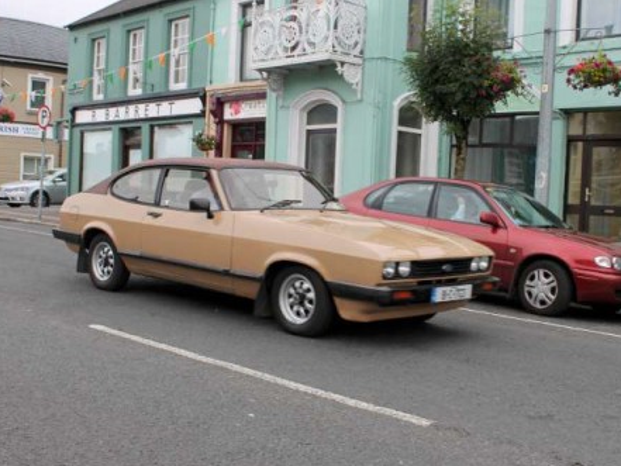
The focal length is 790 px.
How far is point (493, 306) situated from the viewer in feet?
32.5

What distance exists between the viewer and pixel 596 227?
47.8 feet

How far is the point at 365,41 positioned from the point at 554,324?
974 cm

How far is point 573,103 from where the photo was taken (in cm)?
1443

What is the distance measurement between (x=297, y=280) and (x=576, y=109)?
30.6 feet

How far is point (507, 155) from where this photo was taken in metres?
15.7

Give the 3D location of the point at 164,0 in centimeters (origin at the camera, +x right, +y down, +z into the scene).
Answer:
(-424, -673, 2297)

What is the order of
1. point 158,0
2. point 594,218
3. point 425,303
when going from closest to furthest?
point 425,303 < point 594,218 < point 158,0

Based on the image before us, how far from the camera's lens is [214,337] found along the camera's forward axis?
688 centimetres

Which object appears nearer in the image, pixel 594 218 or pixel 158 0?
pixel 594 218

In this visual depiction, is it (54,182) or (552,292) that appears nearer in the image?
(552,292)

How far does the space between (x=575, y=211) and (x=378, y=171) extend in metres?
4.14

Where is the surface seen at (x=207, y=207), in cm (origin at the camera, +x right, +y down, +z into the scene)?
(-99, -24, 759)

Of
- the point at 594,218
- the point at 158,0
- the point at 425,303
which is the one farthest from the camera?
the point at 158,0

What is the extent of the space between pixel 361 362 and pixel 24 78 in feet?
118

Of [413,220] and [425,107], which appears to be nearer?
[413,220]

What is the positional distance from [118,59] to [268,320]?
63.3ft

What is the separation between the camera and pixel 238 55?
2103 centimetres

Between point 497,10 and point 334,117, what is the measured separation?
4.34 meters

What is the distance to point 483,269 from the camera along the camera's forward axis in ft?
23.9

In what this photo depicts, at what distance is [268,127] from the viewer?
1924cm

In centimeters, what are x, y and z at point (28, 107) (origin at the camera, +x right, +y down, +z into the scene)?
(-1371, -610, 3876)

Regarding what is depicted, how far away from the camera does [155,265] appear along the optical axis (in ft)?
27.4
